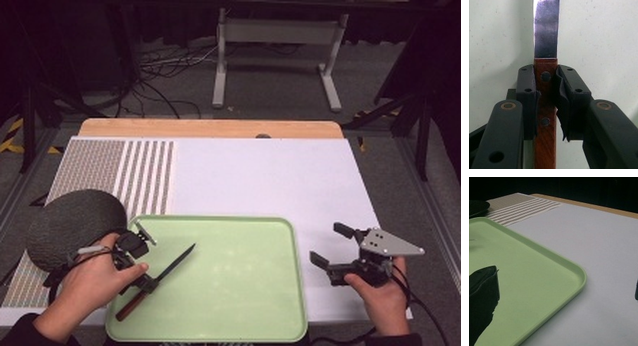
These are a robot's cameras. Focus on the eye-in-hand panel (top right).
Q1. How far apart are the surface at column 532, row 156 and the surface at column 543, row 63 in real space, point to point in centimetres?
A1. 6.1 centimetres.

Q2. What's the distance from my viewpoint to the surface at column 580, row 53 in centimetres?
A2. 12.5 centimetres.

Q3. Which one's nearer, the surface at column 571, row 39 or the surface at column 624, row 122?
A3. The surface at column 624, row 122.

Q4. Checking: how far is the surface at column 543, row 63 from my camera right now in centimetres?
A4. 9.8 centimetres.

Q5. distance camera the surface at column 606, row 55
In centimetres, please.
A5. 13.7 centimetres.

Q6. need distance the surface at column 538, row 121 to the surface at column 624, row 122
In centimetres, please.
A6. 4.8 centimetres.

